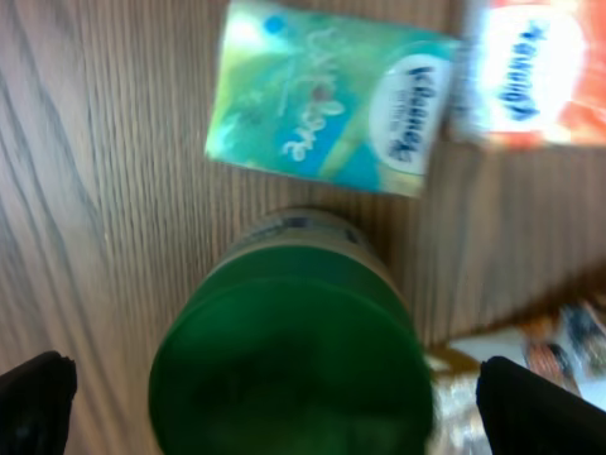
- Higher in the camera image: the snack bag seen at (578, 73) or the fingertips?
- The snack bag seen at (578, 73)
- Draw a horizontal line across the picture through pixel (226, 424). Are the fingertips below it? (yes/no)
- No
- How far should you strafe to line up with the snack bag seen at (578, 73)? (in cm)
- 8.4 cm right
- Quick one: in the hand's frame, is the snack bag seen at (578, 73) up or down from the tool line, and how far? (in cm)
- 6.2 cm up
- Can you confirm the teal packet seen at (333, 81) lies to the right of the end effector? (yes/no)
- Yes
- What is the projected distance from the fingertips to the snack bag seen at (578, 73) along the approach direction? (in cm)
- 5.3 cm
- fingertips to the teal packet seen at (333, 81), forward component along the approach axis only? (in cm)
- 6.2 cm
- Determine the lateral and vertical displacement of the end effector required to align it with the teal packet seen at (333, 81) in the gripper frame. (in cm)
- 1.5 cm right, 5.9 cm up
